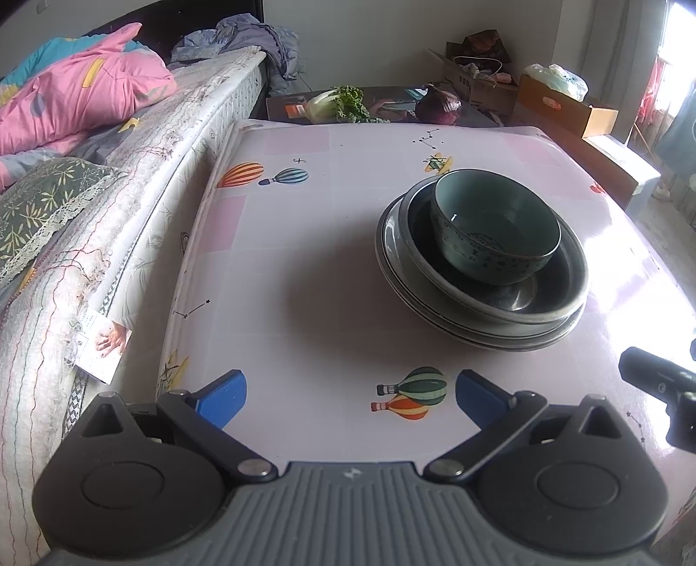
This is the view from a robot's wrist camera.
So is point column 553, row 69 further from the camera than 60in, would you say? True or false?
false
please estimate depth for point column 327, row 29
129.2cm
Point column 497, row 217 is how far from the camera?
27.3cm
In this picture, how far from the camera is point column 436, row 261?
24.4cm
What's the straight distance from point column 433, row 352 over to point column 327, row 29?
182.0cm
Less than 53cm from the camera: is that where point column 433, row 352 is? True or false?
true
